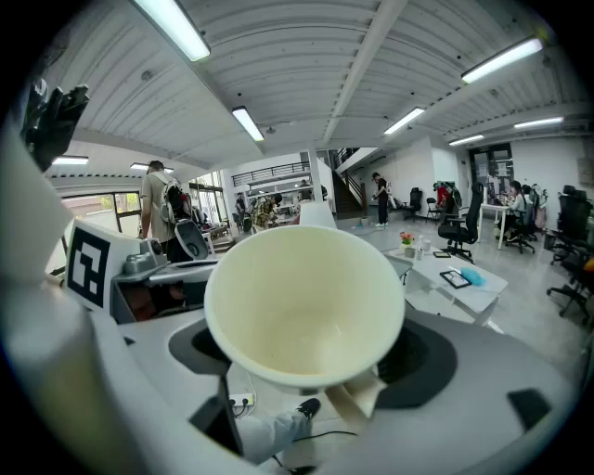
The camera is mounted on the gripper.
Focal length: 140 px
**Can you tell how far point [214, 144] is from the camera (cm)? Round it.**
270

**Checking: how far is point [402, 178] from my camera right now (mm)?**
4337

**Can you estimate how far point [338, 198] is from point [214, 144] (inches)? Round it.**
192

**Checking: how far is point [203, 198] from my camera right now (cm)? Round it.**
572

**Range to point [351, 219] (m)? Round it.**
4.31

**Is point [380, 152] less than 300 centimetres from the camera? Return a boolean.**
false

